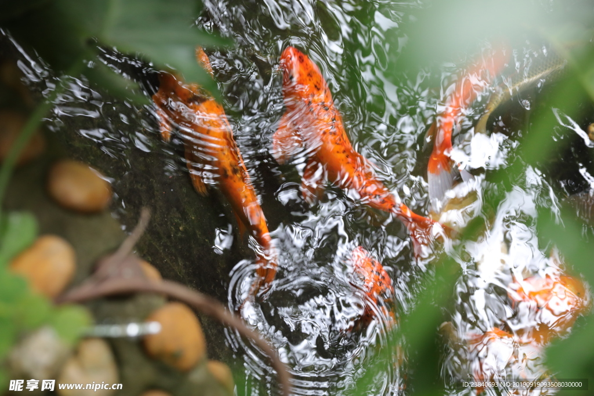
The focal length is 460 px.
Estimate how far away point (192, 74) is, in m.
0.508
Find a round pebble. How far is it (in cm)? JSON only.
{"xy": [176, 337], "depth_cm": 49.5}
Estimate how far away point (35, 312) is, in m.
0.407
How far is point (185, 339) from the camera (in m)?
0.499
